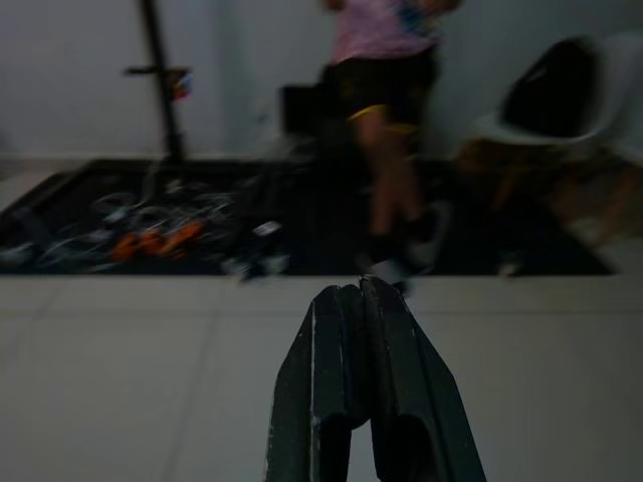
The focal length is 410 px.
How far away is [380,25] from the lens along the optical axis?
1.13 m

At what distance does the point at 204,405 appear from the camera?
100.4cm

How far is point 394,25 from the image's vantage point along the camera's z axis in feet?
3.71

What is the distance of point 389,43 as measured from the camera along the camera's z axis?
114.9 centimetres

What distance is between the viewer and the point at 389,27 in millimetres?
1130

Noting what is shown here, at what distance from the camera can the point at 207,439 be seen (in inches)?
37.05

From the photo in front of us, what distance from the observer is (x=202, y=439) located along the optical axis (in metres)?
0.94

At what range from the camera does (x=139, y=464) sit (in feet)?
2.95
